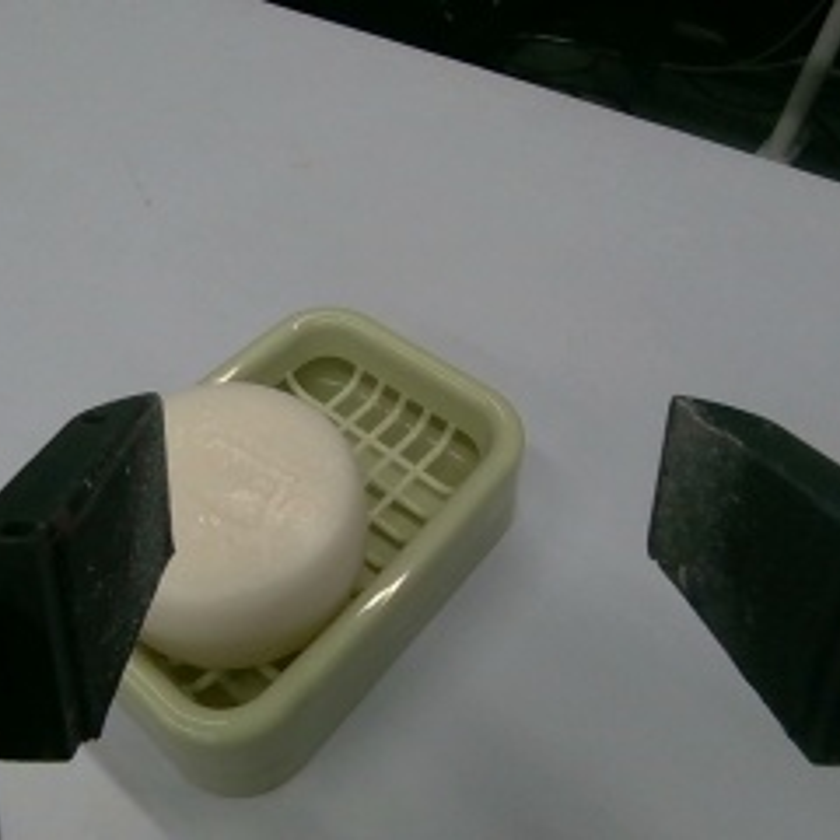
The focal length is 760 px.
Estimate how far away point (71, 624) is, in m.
0.07
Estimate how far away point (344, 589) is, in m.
0.17
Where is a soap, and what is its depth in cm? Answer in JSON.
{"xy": [264, 516], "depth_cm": 16.6}
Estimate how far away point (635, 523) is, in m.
0.22
